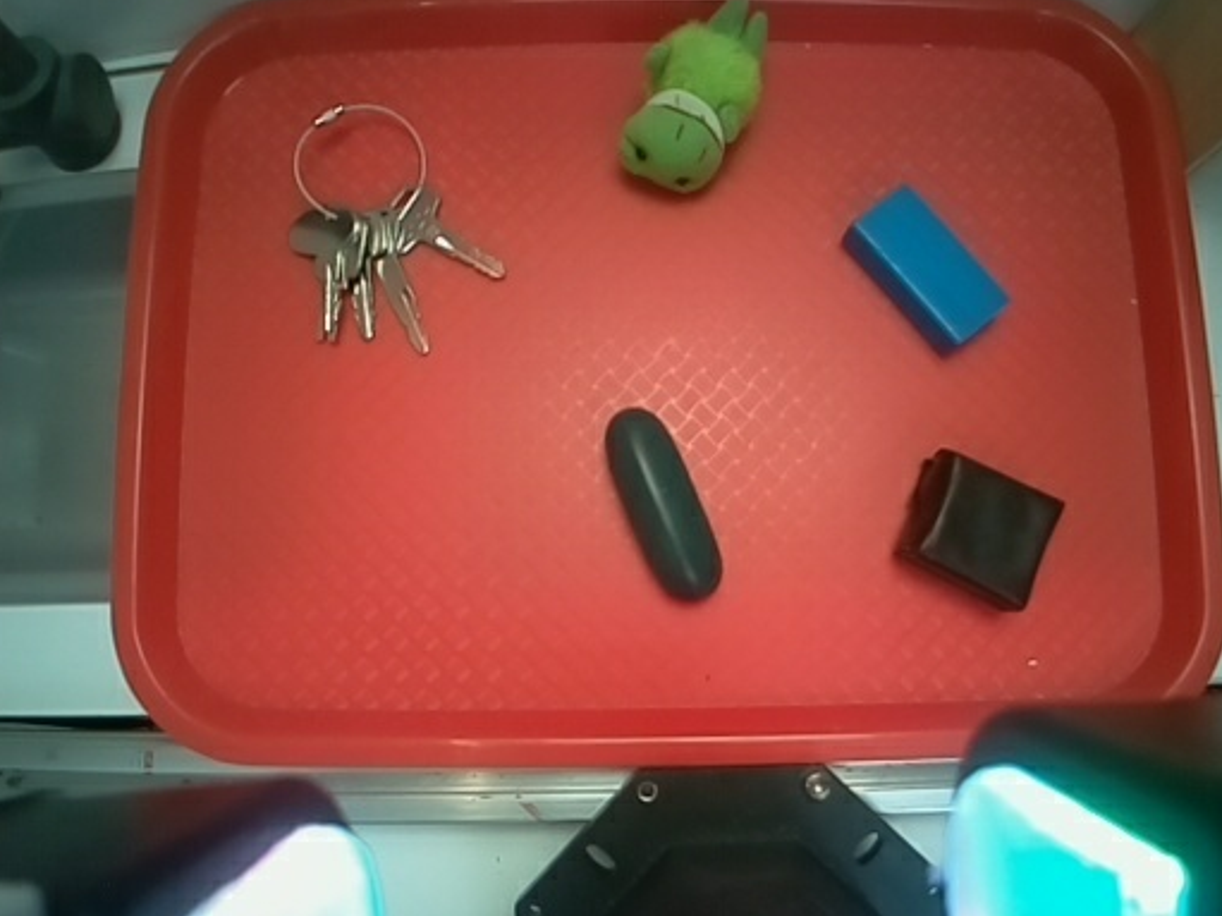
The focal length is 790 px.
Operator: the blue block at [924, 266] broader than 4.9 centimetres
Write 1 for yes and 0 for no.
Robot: 0
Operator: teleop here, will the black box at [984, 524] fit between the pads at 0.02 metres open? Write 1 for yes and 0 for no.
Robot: 0
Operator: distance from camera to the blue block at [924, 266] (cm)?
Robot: Approx. 28.0 centimetres
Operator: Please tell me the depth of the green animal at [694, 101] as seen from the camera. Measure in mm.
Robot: Approx. 268 millimetres
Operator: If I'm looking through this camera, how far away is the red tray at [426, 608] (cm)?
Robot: Approx. 27.8 centimetres
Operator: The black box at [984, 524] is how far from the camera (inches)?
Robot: Approx. 10.2 inches
